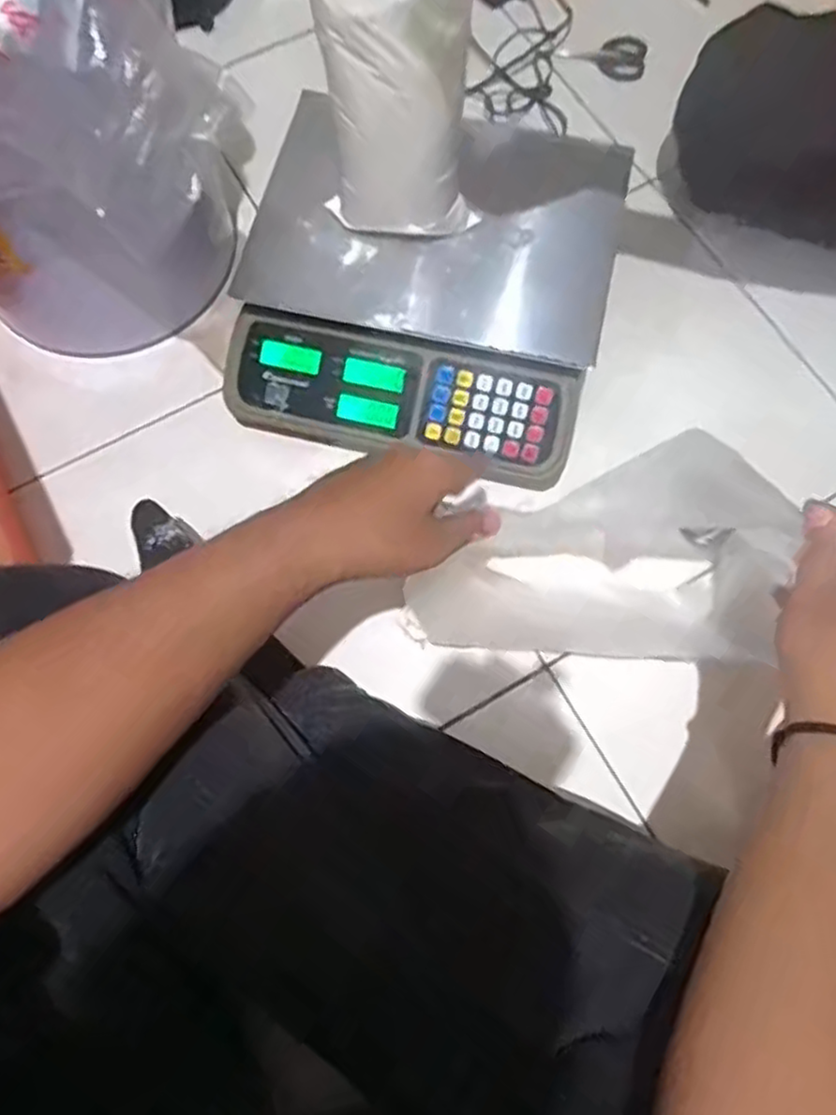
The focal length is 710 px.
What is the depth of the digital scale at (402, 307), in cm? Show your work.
Endpoints: (240, 255), (603, 325)
True size ~ 35.1 cm
Size in pixels = sqrt((603 - 240)**2 + (325 - 255)**2) = 370 px
Depth = focal length * true size / size in pixels = 710 * 35.1 / 370 = 67.4 cm
